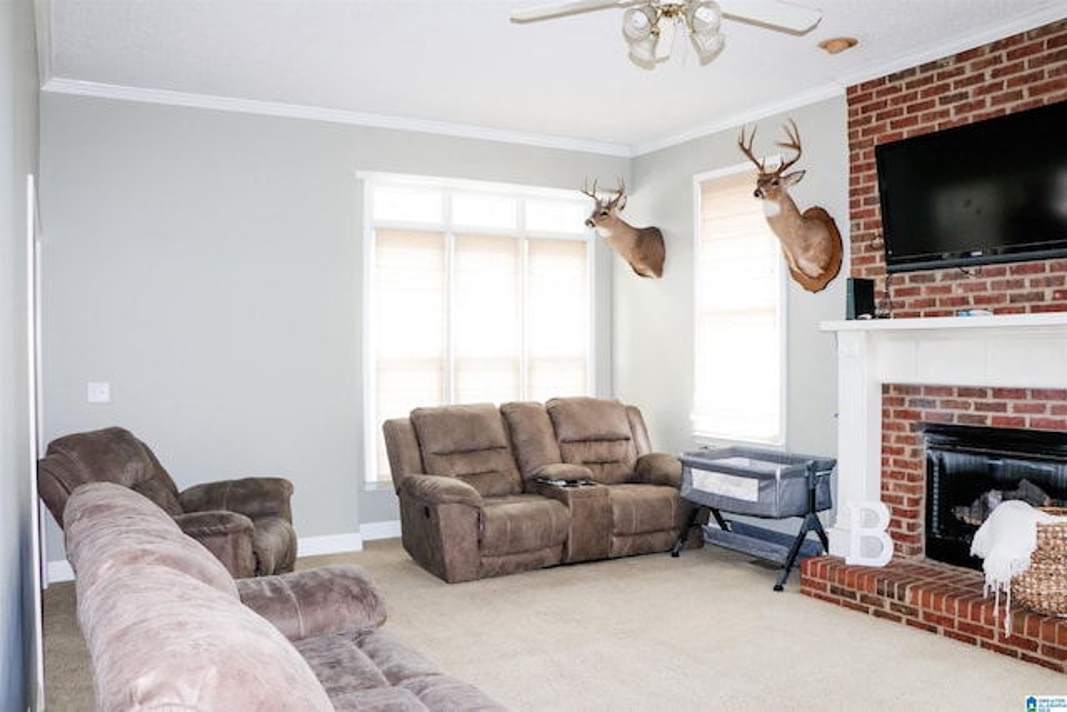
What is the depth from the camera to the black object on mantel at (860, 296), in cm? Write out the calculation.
Opposite edges: (860, 277), (860, 318)
True size across the line of sight ~ 22.2 cm
Size in the image = 318 - 277 = 41 px
Focal length ~ 860 px
Depth = focal length * true size / size in the image = 860 * 22.2 / 41 = 465.7 cm
